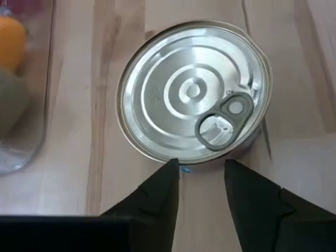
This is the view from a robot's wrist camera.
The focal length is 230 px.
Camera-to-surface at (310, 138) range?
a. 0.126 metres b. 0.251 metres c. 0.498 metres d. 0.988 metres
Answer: a
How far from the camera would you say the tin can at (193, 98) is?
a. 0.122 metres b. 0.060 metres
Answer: a
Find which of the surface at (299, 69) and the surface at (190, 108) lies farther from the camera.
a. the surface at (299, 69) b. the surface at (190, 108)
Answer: a
